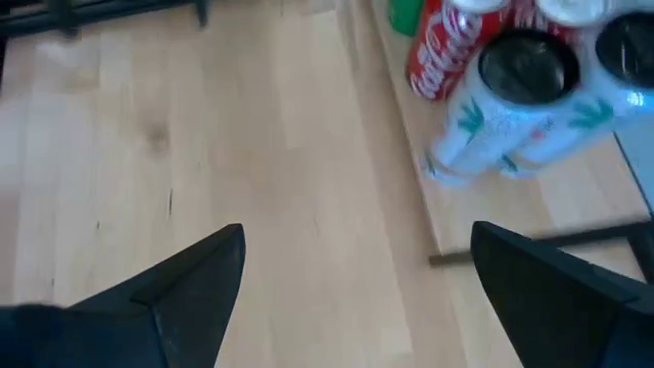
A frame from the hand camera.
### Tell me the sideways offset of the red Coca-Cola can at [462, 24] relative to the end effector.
Centering the tool tip on the red Coca-Cola can at [462, 24] calls for a sideways translation of 86mm right.

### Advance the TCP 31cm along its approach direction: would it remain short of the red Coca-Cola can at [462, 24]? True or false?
false

